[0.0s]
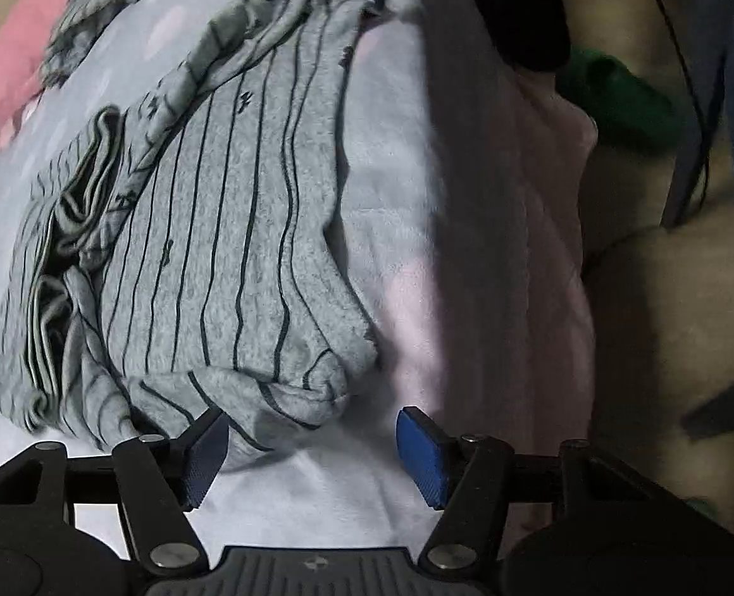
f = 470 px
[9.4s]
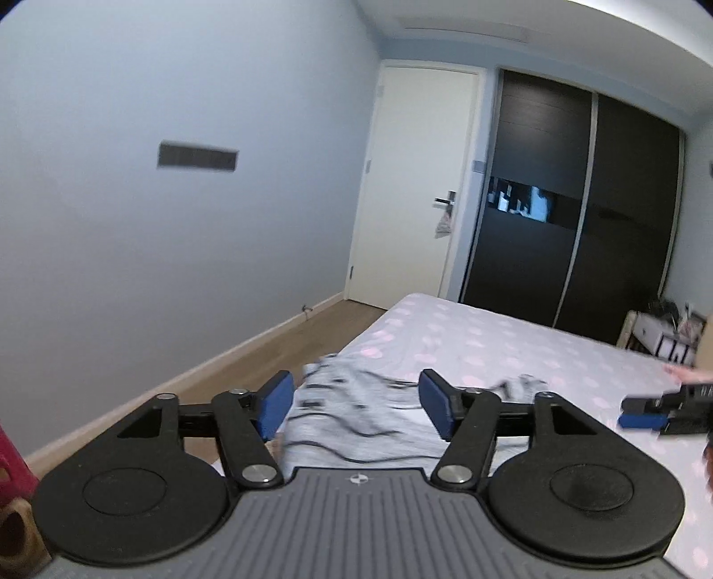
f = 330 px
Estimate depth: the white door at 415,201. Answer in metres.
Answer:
2.459 m.
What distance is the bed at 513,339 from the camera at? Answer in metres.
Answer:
1.296 m.
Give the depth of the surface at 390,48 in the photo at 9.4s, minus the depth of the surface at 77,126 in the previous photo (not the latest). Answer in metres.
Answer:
1.745 m.
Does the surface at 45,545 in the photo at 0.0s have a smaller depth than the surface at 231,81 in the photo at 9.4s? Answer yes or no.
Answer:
Yes.
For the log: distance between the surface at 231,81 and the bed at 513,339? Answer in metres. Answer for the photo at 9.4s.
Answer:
1.599 m.
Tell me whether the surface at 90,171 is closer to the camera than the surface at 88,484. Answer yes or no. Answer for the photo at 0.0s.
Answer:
No.
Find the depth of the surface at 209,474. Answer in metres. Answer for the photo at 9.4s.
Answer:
0.056 m.
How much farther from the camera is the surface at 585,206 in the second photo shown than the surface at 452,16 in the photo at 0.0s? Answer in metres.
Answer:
1.744 m.
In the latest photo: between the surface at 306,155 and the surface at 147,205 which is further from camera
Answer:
The surface at 306,155.
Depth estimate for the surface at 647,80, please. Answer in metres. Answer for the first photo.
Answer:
0.571 m.
